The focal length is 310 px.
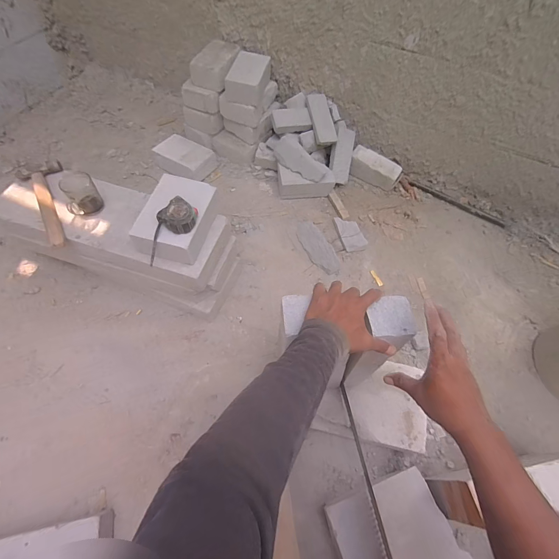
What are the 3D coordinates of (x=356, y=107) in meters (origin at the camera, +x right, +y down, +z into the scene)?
(0.285, -0.635, 1.142)

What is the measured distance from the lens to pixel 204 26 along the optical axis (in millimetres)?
1141

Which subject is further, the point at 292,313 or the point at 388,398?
the point at 388,398

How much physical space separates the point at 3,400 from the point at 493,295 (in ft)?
4.659

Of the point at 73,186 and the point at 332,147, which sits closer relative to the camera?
the point at 73,186

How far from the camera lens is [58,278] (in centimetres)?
94.1

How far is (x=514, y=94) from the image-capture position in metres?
0.929

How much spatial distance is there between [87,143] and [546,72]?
1.581 m

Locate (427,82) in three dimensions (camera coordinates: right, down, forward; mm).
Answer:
(476, -633, 992)

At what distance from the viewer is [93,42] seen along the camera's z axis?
4.237 ft

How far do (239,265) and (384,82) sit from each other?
79.2cm

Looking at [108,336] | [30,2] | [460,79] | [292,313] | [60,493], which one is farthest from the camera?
[30,2]

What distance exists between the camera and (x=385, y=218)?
1143 mm

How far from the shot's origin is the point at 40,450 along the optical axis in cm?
71.9

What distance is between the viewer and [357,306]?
0.500 m

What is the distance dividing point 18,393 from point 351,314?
84.4 cm

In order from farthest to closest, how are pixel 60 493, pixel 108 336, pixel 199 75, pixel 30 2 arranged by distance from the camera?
1. pixel 30 2
2. pixel 199 75
3. pixel 108 336
4. pixel 60 493

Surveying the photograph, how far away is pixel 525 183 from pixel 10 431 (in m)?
1.722

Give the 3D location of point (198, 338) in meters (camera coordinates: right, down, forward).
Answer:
(-0.229, 0.167, 0.876)

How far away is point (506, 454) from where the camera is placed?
1.217 feet

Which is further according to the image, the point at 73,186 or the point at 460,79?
the point at 460,79

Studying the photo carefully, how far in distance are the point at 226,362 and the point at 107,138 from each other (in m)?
1.096

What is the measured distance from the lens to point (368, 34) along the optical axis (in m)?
0.962
